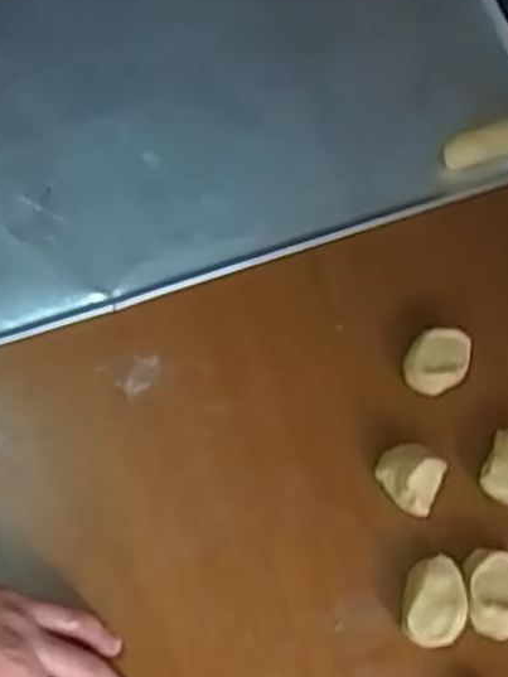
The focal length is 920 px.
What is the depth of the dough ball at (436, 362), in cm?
57.3
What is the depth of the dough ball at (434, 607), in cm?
53.5
